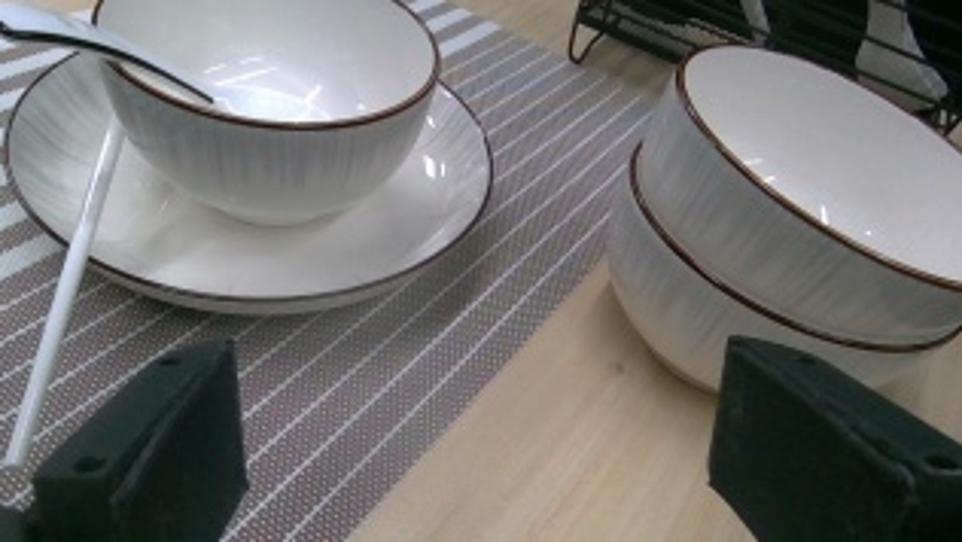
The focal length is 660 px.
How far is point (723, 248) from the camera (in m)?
0.186
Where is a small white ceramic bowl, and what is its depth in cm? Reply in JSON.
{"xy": [312, 56], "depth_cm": 26.6}
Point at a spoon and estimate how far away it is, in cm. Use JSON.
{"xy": [25, 22], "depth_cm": 17.0}
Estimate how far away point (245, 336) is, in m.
0.230
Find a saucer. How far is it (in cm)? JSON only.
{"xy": [205, 263], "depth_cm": 23.8}
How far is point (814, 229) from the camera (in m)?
0.166
